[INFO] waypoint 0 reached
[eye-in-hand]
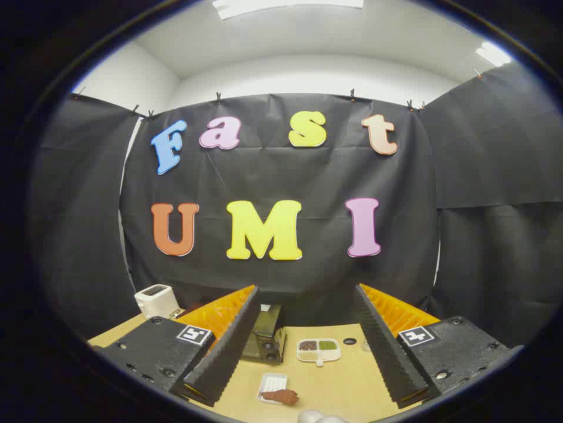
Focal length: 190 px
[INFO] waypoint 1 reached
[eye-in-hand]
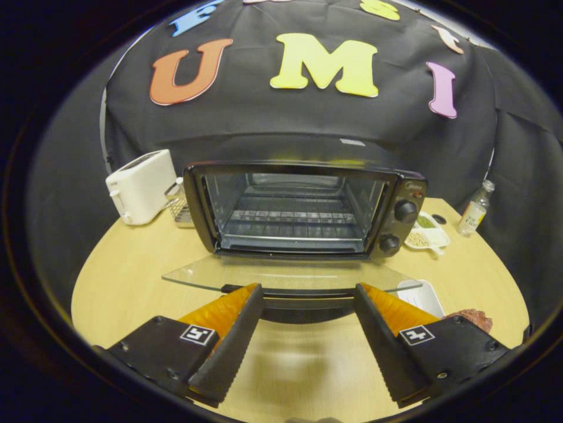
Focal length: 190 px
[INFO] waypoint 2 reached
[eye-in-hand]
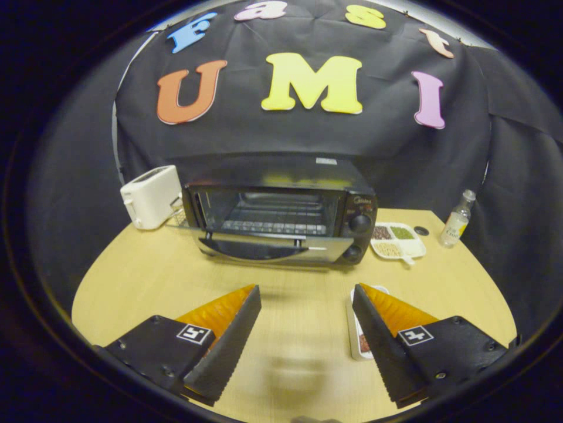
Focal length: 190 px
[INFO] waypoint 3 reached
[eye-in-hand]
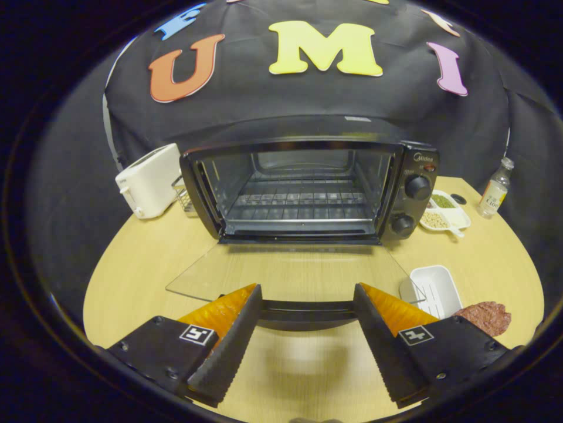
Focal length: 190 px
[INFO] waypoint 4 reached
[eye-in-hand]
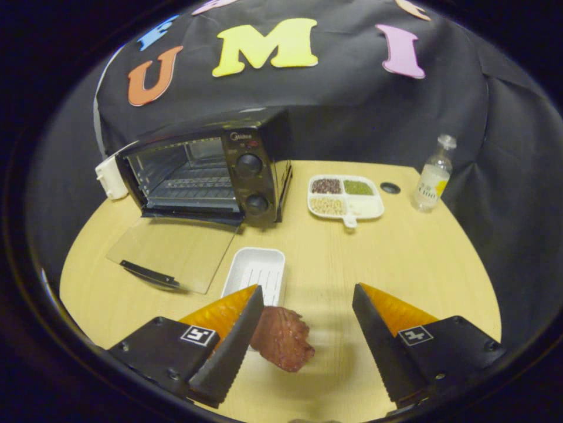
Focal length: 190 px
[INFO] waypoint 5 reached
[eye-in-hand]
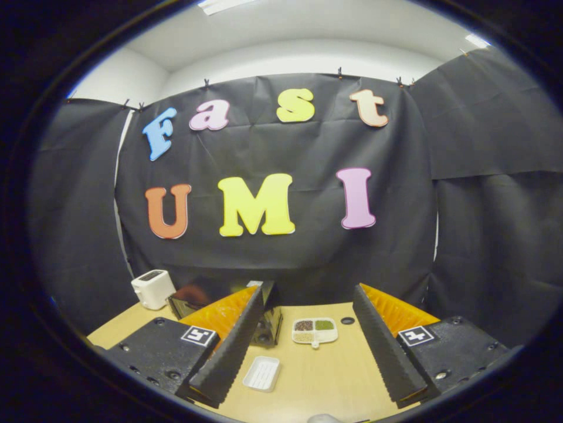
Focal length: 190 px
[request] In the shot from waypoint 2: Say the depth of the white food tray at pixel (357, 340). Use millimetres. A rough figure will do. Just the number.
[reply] 197
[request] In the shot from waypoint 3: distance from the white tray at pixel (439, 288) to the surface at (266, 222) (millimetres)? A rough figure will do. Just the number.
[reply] 313
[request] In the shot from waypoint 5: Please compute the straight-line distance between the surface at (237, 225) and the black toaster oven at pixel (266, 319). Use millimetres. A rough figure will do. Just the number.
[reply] 526
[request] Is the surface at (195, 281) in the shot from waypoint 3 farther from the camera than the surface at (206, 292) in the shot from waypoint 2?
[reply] No
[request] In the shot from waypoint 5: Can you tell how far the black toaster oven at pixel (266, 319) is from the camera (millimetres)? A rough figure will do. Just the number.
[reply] 448
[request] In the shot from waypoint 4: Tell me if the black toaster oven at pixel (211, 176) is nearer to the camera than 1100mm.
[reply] Yes
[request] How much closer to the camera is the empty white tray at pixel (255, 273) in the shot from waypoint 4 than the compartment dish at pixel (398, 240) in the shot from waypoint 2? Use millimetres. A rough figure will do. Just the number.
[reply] 167
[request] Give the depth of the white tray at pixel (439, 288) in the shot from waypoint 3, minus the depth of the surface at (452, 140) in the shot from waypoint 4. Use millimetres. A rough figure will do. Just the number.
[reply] -38
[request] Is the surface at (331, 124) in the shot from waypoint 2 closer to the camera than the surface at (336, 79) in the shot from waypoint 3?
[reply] No
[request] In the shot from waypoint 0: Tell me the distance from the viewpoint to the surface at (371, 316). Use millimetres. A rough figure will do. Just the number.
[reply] 89
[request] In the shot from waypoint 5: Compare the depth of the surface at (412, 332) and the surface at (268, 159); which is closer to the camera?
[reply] surface at (412, 332)
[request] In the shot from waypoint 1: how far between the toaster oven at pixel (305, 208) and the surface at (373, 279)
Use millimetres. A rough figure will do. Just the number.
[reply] 219
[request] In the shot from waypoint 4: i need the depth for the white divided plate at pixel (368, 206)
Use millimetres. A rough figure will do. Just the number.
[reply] 349
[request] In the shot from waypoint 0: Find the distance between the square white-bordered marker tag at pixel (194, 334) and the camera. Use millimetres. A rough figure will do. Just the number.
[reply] 64
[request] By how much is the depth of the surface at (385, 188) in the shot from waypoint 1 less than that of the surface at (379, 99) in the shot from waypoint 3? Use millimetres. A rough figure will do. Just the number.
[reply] 199
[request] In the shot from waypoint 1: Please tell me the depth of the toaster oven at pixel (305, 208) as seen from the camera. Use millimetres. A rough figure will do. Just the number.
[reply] 410
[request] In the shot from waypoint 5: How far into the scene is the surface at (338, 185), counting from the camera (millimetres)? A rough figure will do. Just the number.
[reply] 812
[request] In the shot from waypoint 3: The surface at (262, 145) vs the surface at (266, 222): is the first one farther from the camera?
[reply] No
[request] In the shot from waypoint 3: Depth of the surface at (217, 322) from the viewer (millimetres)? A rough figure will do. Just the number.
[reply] 87
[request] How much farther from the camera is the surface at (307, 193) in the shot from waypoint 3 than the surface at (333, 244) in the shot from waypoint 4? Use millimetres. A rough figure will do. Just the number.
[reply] 79
